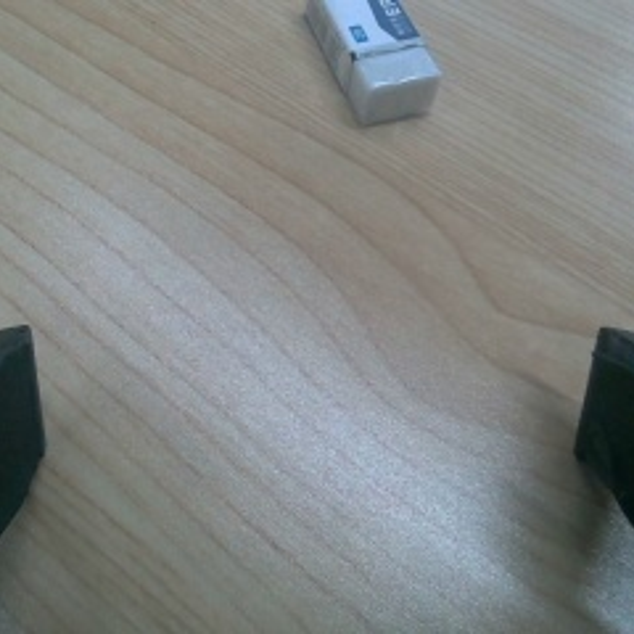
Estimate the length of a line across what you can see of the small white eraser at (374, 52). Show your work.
True size ≈ 1.9 cm
Edge pixels: (336, 73), (415, 31)
Size in pixels = √((415 - 336)² + (73 - 31)²) = 89 px
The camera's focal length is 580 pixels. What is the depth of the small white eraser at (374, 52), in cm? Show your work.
Distance = focal length · true size / size in pixels = 580 · 1.9 / 89 = 12.4 cm
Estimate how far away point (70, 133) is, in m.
0.131
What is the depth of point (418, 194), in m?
0.123
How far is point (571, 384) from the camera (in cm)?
10.3
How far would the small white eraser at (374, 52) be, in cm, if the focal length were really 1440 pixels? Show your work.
Distance = focal length · true size / size in pixels = 1440 · 1.9 / 89 = 30.7 cm
